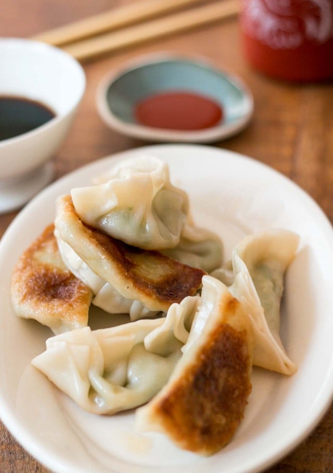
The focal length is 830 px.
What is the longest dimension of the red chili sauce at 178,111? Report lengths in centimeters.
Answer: 5.5 centimeters
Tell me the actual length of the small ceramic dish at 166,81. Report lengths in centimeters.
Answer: 10.0 centimeters
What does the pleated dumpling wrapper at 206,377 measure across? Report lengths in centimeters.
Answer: 3.2 centimeters
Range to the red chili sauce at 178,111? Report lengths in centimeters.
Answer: 52.8 centimeters
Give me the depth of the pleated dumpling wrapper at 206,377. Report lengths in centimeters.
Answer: 34.1 centimeters
